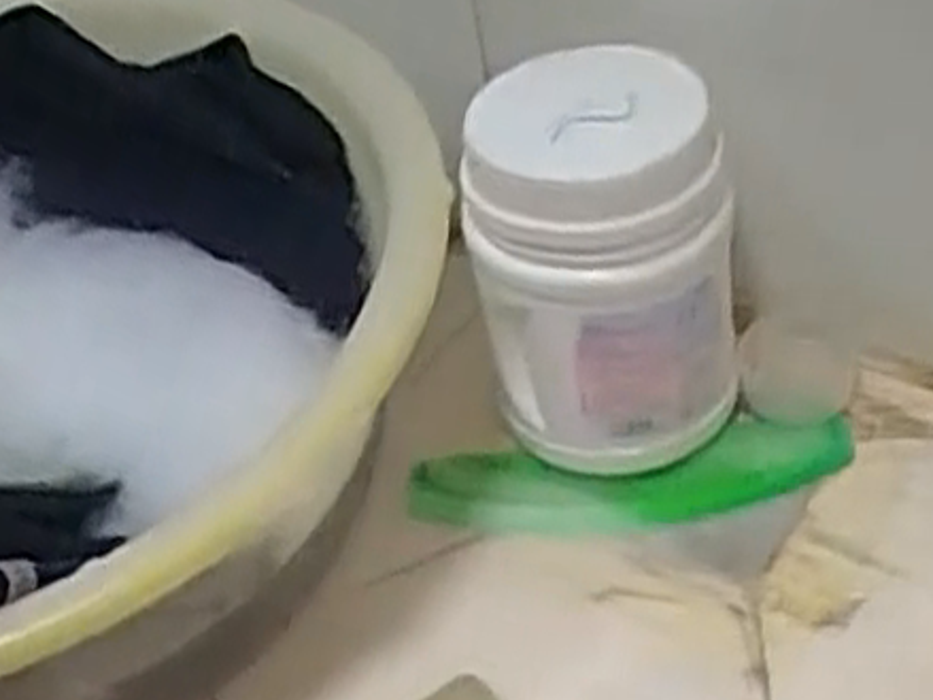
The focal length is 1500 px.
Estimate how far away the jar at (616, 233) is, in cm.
65.0
